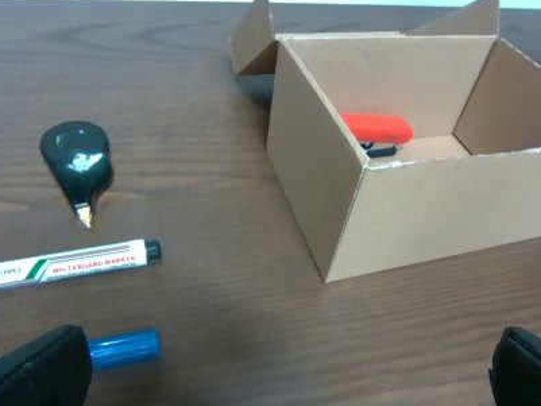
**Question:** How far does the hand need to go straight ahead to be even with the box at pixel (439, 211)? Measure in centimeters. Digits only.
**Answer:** 15.6

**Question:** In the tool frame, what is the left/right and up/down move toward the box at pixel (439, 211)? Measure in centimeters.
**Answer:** 8.9 right, 4.8 down

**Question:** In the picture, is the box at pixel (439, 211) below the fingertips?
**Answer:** no

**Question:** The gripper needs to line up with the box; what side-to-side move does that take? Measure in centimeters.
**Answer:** 8.9 right

